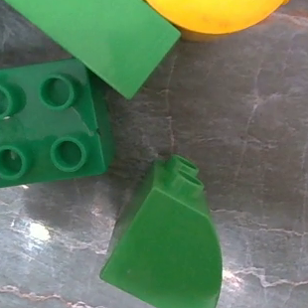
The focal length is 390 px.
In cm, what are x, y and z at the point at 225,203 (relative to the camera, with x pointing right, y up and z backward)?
(2.3, -1.6, -12.7)

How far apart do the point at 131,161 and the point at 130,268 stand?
3.8cm

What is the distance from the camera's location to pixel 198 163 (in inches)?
4.89

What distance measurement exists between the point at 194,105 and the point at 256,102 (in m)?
0.019

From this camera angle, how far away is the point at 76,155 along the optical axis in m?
0.104

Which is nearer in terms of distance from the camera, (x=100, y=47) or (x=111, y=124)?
(x=100, y=47)

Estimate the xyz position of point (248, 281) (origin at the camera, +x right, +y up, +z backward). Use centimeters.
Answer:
(3.3, -4.4, -13.3)

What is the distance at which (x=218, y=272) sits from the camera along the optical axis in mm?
98

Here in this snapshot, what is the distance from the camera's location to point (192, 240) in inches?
3.78

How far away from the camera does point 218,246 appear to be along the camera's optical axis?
0.096 metres

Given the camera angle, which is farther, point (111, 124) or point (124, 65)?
point (111, 124)

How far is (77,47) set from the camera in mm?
87

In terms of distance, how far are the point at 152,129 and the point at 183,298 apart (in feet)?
0.167

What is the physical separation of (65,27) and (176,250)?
59 mm

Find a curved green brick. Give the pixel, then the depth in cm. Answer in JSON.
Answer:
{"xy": [168, 246], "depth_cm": 9.6}

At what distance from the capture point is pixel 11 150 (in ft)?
0.346

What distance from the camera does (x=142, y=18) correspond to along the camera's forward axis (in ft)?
0.278
